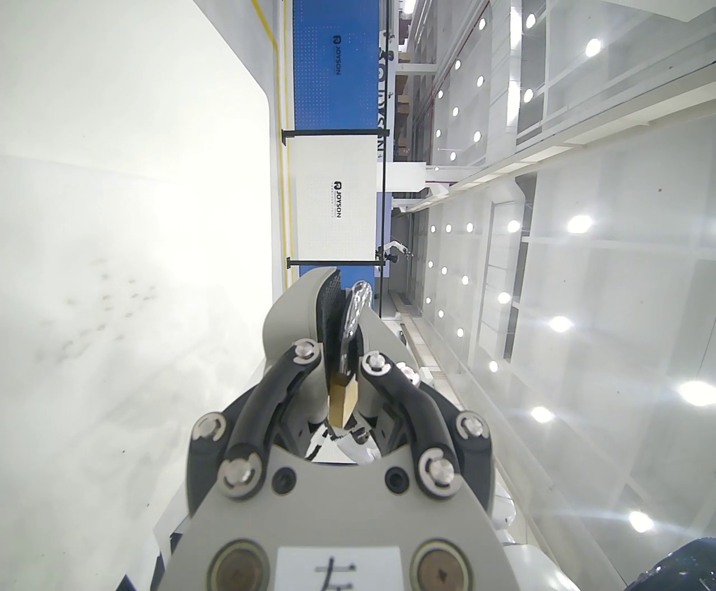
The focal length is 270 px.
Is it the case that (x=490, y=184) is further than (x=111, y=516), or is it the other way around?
(x=490, y=184)

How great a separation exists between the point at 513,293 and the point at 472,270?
1836 mm

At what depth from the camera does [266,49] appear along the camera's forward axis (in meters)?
2.30

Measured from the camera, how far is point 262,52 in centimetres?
222.0

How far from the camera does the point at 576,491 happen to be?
6132mm

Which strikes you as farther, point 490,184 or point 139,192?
point 490,184

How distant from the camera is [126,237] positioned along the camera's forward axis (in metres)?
0.23

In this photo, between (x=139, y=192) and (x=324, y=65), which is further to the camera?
(x=324, y=65)

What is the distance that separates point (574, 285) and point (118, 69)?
9.78 m

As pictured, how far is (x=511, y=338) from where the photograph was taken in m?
9.04

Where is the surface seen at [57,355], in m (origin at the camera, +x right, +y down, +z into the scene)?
(-0.205, 0.042, 0.175)

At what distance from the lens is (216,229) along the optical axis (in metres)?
0.38

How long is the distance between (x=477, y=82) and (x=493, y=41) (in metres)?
1.39

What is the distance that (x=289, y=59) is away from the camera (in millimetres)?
2564

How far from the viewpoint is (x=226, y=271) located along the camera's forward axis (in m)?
0.42

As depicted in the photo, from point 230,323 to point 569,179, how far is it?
10.50 metres

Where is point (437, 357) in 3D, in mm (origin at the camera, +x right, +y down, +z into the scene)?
(3869, 2603, 11451)

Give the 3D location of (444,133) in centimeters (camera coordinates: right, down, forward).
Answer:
(422.7, -707.6, 1137.6)

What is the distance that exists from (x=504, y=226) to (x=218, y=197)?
448.28 inches

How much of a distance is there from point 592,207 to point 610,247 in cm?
127.8

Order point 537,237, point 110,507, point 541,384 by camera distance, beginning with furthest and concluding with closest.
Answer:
point 537,237 → point 541,384 → point 110,507

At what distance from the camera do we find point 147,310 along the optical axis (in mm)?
261

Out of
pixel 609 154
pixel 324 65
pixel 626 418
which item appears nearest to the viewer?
pixel 324 65
